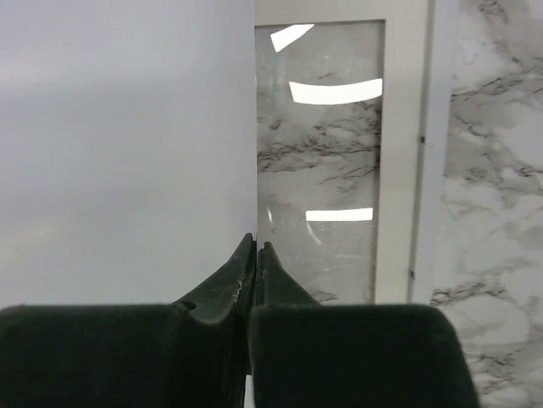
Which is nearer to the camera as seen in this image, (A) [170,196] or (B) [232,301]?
(B) [232,301]

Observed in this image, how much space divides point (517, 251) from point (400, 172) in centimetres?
12.5

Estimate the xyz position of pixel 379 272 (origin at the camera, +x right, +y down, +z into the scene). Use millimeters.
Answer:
(83, 52, 260)

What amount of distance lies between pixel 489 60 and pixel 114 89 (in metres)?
0.24

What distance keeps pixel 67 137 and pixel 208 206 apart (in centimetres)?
9.7

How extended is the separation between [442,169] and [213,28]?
0.18 m

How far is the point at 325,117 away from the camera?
0.22 meters

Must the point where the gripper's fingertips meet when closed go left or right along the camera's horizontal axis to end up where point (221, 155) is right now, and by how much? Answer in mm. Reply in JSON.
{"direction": "left", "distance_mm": 27}

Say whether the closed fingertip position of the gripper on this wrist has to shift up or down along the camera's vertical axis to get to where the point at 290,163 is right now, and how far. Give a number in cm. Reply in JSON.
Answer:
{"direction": "up", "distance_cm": 4.9}

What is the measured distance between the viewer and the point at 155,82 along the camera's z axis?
0.652ft

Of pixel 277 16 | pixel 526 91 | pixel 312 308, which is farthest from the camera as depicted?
pixel 526 91

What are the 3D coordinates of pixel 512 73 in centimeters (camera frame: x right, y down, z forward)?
(16.1, -8.9, 22.1)

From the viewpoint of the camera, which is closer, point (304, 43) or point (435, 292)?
point (304, 43)

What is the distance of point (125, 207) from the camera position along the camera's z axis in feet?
0.72

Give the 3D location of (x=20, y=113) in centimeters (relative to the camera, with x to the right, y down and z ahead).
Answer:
(-15.6, -5.7, 20.2)

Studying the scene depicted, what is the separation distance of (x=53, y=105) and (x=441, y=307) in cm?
31.9

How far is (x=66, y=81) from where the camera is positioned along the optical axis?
19.8 cm

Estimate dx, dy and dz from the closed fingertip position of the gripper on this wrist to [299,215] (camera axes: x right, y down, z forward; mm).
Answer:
(24, -13, 92)

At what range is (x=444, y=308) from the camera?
0.28 metres

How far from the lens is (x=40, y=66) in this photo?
19.5 cm

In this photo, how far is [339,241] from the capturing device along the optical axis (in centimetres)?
24.9

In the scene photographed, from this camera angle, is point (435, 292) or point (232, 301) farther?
point (435, 292)

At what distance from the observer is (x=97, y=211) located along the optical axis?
21.9 centimetres

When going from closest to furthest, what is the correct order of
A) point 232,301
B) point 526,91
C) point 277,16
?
point 232,301 → point 277,16 → point 526,91

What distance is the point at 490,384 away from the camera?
304 millimetres

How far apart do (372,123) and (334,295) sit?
133mm

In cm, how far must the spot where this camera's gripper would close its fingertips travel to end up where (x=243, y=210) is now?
7.4
